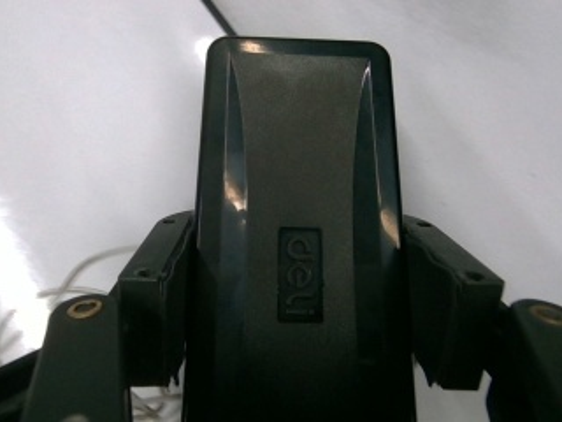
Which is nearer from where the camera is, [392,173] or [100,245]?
[392,173]

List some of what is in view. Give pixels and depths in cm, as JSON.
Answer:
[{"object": "eraser", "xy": [294, 159], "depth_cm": 8.1}]

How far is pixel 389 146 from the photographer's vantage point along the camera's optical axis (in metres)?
0.08

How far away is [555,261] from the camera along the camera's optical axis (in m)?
0.14

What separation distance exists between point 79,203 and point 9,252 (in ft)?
0.08

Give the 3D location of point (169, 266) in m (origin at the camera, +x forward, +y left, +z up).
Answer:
(0.066, 0.020, -0.010)

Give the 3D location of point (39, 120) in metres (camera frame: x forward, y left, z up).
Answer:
(0.118, 0.078, 0.029)

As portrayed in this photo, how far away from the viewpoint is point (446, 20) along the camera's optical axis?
156 millimetres

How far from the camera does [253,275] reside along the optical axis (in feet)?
0.24

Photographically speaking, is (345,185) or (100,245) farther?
(100,245)

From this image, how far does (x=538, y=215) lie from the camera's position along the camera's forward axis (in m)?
0.14

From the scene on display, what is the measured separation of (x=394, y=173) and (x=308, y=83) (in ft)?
0.09

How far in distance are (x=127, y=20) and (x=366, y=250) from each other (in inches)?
4.63

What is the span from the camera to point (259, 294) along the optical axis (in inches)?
2.87

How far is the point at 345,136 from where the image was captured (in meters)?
0.08

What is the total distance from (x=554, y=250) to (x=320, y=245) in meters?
0.10

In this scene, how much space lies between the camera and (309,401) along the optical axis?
0.07 meters
